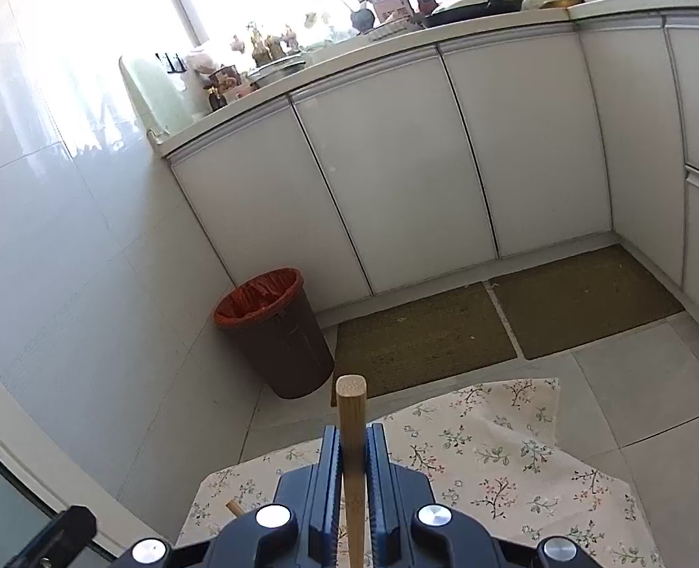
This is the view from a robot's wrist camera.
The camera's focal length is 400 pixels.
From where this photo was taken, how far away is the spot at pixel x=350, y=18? Its depth is about 1.340 m.
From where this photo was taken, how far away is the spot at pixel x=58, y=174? Its depth is about 0.640 m.
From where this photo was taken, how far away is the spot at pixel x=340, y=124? Its depth is about 0.988 m.
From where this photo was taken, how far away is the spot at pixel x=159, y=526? Its depth is about 0.606 m.
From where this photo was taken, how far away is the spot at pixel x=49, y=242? Its depth is about 0.592 m.
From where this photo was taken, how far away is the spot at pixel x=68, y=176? Its depth is about 0.667 m.
